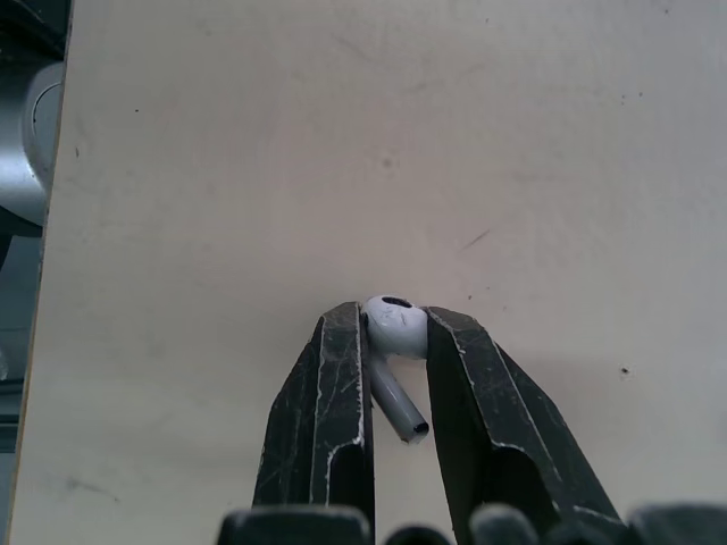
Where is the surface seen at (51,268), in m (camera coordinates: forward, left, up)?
(0.101, 0.072, 0.001)

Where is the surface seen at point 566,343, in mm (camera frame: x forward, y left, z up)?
(102, -46, -16)

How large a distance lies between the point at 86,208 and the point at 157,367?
40 millimetres

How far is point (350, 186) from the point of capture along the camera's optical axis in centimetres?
10.3

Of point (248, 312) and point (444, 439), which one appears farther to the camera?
point (248, 312)

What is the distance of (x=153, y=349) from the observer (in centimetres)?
10.1

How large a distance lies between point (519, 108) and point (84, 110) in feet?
0.34

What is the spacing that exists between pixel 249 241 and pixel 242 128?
0.088 feet

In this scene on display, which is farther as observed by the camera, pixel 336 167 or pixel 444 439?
pixel 336 167

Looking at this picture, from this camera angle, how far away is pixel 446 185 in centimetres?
10.5

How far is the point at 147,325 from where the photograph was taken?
4.00 inches

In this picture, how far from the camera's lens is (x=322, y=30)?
0.349ft

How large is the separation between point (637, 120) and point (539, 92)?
0.03m

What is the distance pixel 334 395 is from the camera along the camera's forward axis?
0.07 metres

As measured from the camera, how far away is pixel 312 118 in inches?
4.11

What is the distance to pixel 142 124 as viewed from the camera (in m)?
0.10

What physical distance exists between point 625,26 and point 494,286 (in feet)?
0.24

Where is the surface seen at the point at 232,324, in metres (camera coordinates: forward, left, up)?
(0.100, 0.030, -0.011)

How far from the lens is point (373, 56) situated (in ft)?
0.35

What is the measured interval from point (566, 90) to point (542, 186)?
0.03 metres
